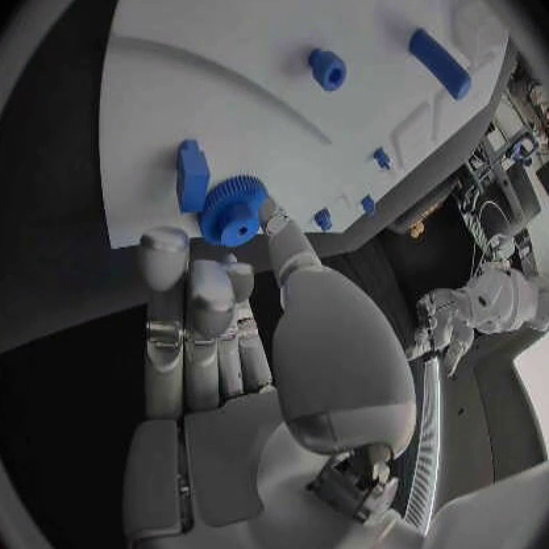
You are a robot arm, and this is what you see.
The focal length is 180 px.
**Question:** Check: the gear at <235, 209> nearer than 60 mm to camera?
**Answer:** No.

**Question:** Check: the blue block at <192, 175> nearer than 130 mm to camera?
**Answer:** Yes.

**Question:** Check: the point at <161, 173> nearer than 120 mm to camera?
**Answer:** Yes.

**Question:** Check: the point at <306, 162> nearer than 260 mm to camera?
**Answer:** Yes.

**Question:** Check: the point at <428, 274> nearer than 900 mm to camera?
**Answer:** No.

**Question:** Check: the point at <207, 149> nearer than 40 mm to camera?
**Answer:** No.

